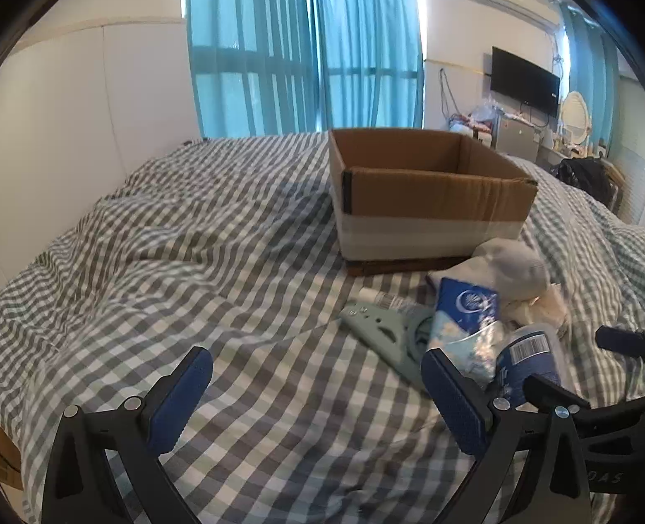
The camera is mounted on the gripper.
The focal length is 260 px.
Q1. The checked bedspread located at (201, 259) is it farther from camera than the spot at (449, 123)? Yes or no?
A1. No

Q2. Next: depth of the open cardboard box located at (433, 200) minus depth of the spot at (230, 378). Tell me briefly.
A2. 5.5 cm more distance.

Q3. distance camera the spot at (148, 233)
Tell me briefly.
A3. I'd estimate 28.2 cm.

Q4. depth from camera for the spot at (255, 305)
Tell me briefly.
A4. Estimated at 21.8 cm.

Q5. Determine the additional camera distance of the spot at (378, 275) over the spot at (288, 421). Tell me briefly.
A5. Around 11.6 cm deeper.

